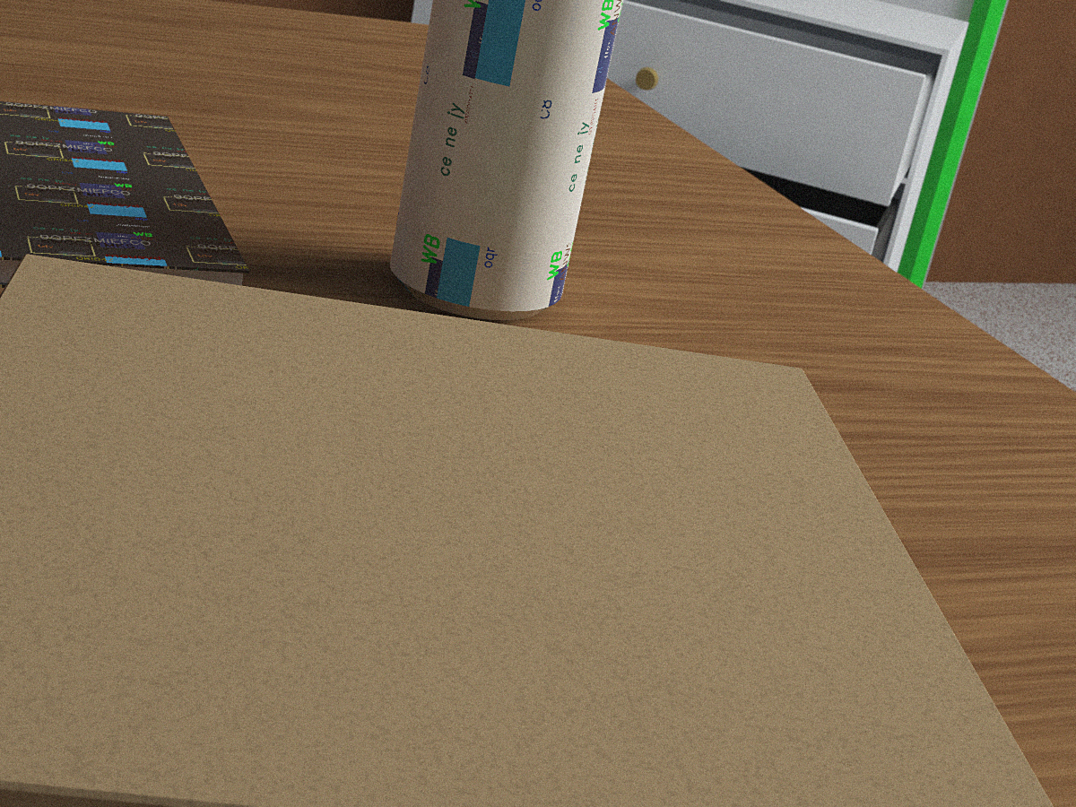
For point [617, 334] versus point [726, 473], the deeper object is point [617, 334].
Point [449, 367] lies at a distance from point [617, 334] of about 22.2 centimetres.
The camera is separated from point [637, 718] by 27.5 centimetres.
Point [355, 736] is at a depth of 25.6 centimetres.
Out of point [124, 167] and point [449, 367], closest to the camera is point [449, 367].
